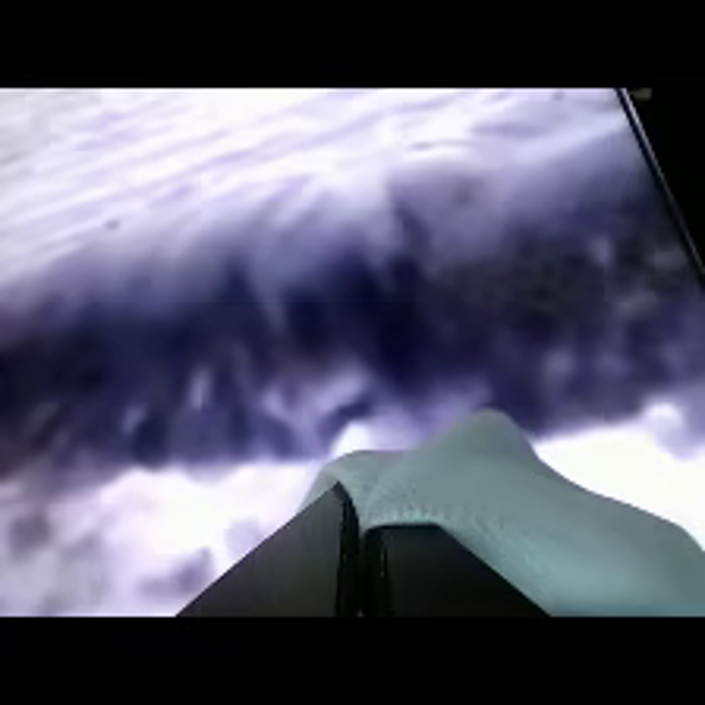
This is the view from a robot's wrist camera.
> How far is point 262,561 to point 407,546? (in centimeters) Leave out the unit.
2.6
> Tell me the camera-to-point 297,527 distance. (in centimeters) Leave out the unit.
13.4
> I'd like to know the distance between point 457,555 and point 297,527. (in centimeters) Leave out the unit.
3.0
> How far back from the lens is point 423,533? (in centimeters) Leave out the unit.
13.0
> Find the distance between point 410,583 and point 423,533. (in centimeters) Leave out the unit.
1.8
